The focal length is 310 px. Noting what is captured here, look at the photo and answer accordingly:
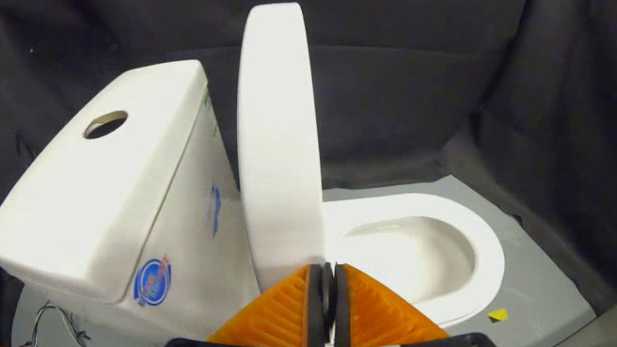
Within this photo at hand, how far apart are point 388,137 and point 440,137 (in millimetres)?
260

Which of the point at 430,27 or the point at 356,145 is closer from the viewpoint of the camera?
the point at 430,27

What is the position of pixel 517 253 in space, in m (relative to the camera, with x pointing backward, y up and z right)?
(-0.917, -0.366, 0.761)

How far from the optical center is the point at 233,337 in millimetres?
90

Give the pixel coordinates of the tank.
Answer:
[110,186]

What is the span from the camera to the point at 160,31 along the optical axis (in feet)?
2.062

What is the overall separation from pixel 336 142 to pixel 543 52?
86.2 centimetres

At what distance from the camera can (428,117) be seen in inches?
41.62

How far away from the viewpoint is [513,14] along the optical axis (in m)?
0.767

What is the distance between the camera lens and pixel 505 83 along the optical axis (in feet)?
3.193

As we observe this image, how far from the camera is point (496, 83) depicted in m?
1.012

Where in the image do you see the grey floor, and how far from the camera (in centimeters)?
(543, 299), 76.4 centimeters

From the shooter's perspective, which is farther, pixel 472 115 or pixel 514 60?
pixel 472 115

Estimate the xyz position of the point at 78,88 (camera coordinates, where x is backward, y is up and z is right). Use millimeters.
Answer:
(-692, 260, -689)

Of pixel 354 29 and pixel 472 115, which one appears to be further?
pixel 472 115

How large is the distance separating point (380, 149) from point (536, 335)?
3.292 ft

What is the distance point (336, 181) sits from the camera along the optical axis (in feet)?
3.791

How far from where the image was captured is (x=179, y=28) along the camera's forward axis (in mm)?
637

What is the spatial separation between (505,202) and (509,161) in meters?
0.202
